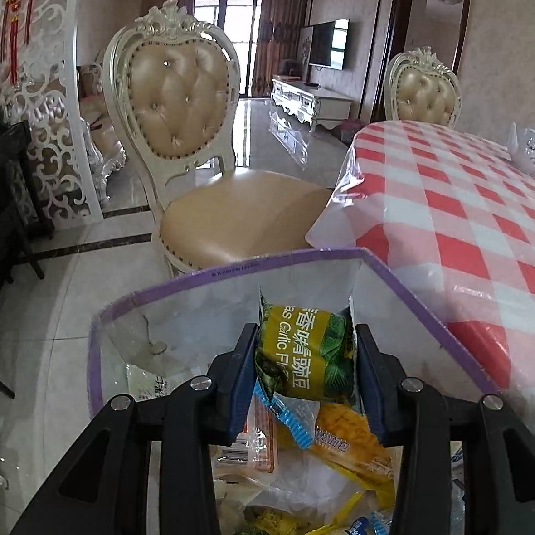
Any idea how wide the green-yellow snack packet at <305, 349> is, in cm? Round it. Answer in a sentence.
For the green-yellow snack packet at <305, 349>, the width is 4 centimeters.
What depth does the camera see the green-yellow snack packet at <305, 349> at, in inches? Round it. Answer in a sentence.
The range from the camera to the green-yellow snack packet at <305, 349> is 4 inches.
